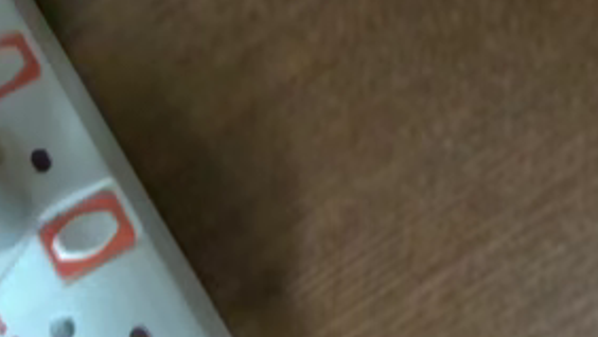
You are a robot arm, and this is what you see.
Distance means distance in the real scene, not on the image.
### Measure the spot at (170, 293) to the spot at (514, 92), straight line.
105 millimeters or so.

### Camera-to-spot at (170, 293) range?
Maybe 174 millimeters.

### Guess how far the spot at (166, 15) is from the lens.
Depth: 210 millimeters.

### the depth at the spot at (204, 208)?
It's roughly 199 millimeters from the lens.

### Checking: how far is the spot at (514, 92) from my camera right now?
185 millimeters.

### At what distance from the camera does the spot at (399, 68) appear?
Close to 192 millimeters.

